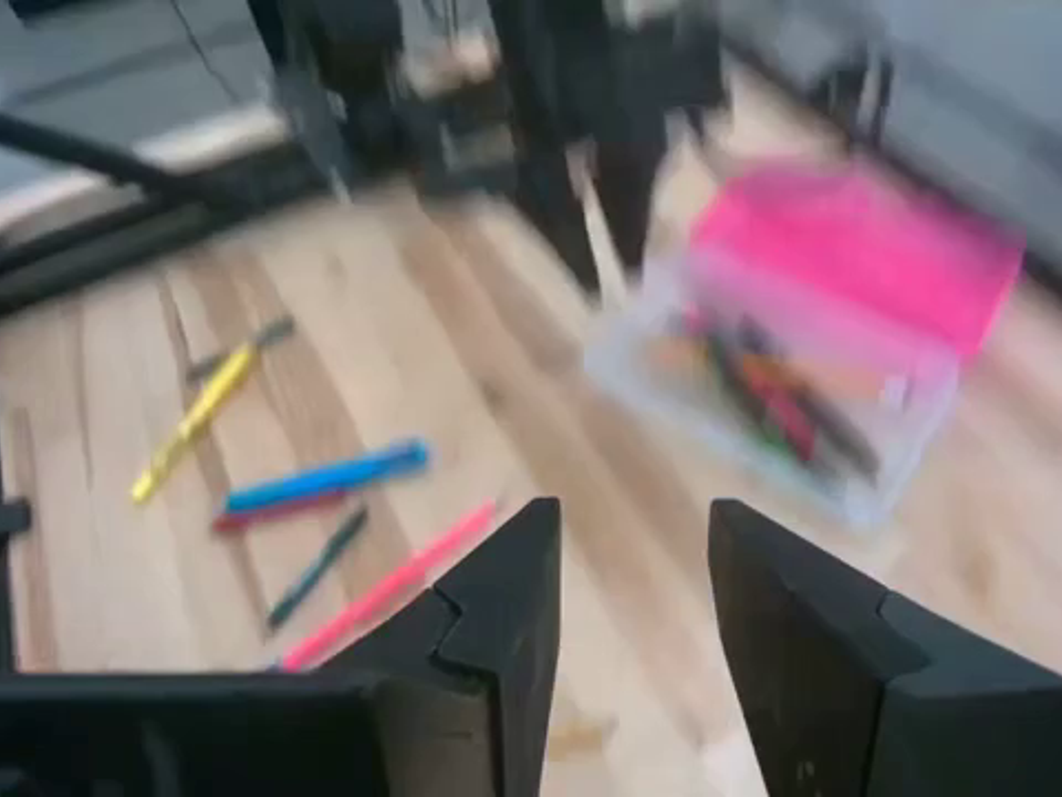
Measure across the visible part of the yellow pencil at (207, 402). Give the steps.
True size: about 13.4 cm
Edges: (133, 496), (253, 345)
Apparent size = sqrt((253 - 133)^2 + (496 - 345)^2) = 193 px
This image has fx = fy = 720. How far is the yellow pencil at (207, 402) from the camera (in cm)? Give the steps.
Depth = focal length * true size / apparent size = 720 * 13.4 / 193 = 50.0 cm
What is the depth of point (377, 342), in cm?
54.8
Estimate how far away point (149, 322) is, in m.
0.579
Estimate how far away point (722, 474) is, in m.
0.462
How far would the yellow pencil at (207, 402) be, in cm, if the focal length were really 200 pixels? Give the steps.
Depth = focal length * true size / apparent size = 200 * 13.4 / 193 = 13.9 cm
